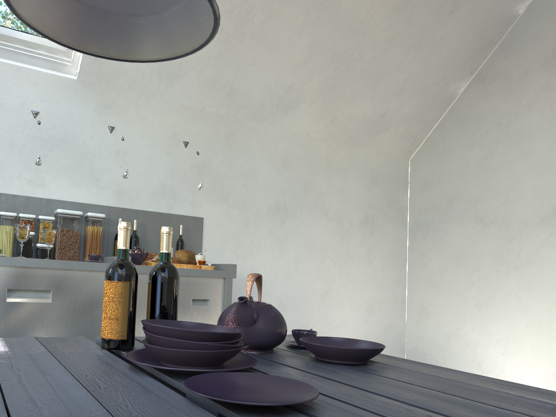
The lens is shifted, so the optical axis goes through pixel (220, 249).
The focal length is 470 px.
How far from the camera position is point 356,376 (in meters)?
1.09

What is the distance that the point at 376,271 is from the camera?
4756 mm

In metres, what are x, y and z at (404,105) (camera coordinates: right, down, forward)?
(1.76, -1.35, 4.48)

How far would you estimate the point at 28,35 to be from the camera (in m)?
3.25

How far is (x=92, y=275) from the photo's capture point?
2.87 metres

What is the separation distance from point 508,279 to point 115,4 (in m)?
4.08

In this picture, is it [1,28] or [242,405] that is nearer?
[242,405]

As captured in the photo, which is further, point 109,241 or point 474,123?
point 474,123

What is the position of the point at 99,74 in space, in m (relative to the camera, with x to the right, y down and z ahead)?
(-0.85, -1.26, 3.42)

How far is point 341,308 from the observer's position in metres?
4.53

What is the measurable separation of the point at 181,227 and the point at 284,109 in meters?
1.43

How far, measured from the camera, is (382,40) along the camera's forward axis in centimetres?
390

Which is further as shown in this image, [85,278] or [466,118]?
[466,118]

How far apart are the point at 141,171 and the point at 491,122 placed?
125 inches

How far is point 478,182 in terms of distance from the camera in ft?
14.3

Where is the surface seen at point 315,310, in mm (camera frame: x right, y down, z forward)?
(882, 564, 4372)

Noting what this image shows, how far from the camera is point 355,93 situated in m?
4.20

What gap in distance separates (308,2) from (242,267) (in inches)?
82.4

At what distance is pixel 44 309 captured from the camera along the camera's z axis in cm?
273

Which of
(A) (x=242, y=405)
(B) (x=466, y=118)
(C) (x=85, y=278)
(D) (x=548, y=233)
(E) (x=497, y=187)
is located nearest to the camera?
(A) (x=242, y=405)

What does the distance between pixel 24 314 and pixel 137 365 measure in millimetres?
1786

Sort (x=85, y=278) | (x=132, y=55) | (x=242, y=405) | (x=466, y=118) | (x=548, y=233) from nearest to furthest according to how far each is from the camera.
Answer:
(x=242, y=405) → (x=132, y=55) → (x=85, y=278) → (x=548, y=233) → (x=466, y=118)

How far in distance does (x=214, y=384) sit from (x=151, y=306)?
505 millimetres
